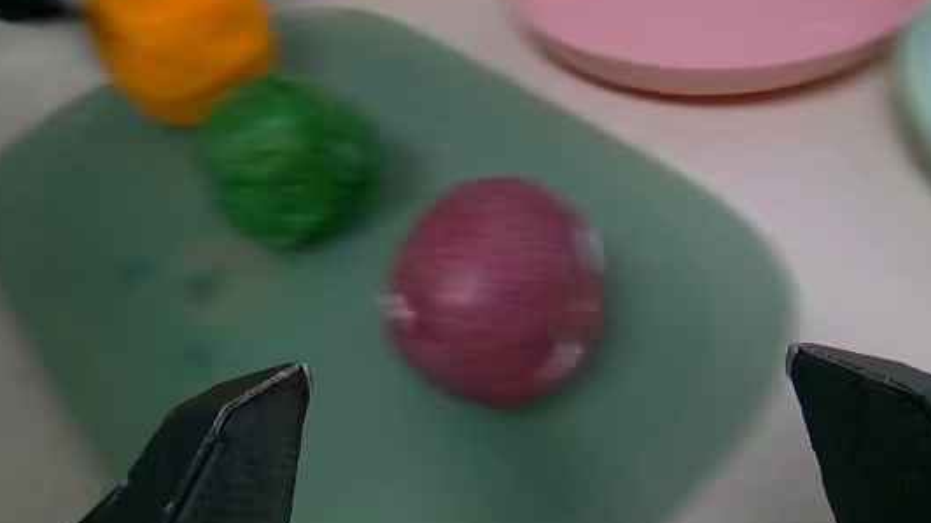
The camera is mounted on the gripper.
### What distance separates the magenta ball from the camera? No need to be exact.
0.17 m

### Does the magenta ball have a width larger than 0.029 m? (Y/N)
Y

